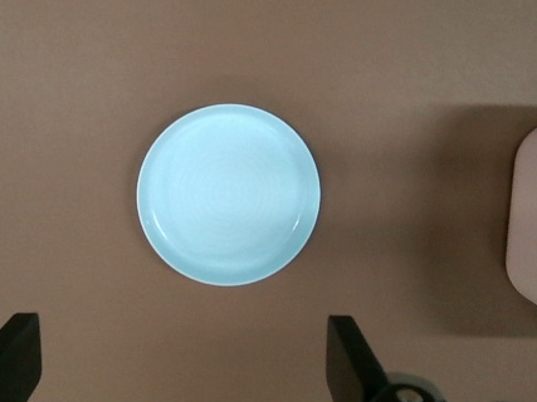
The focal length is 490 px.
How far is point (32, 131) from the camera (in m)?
0.50
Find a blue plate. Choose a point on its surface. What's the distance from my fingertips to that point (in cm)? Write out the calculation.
Where the fingertips would meet: at (183, 342), depth ~ 16.4 cm
Blue plate: at (230, 195), depth ~ 50.8 cm
Forward = object depth - fingertip depth = 50.8 - 16.4 = 34.4 cm
Right of the fingertips ~ 2.8 cm
Down from the fingertips ~ -2.4 cm
Straight-line distance = sqrt(forward**2 + right**2 + down**2) = sqrt(34.4**2 + 2.8**2 + (-2.4)**2) = 34.6 cm
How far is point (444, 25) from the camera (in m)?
0.51
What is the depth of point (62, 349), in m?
0.52
